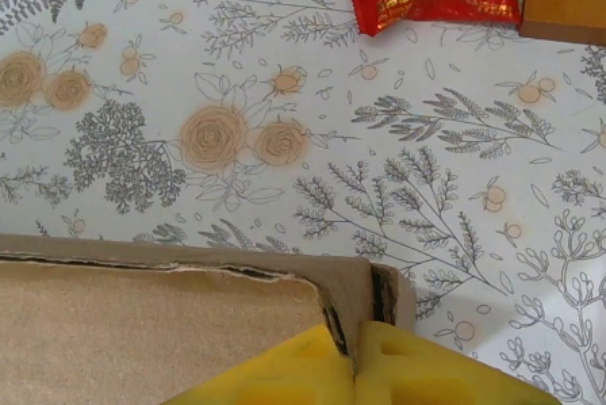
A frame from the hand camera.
Would the box at x=48, y=340 sit on the left once the photo is rotated through 180 degrees?
(a) no
(b) yes

(a) no

To push the box at x=48, y=340 out of the shot without it ever being centred, should the camera turn left or right?
(a) left
(b) right

(b) right

